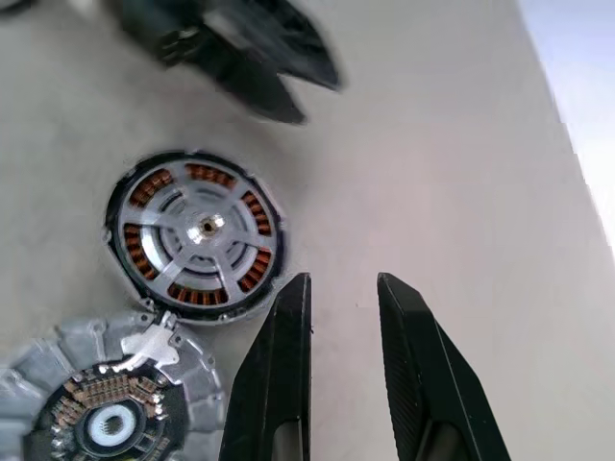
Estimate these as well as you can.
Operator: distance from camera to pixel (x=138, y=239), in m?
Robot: Maybe 0.169 m.
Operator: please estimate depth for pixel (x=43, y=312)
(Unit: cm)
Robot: I'd say 15.1 cm.
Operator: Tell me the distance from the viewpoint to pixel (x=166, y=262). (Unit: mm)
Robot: Looks like 171 mm.
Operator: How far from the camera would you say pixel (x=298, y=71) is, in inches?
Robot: About 7.1 in.
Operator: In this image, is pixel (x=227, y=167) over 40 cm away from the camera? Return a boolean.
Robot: false
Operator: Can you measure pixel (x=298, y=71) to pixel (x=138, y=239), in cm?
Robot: Straight line: 10.7 cm.
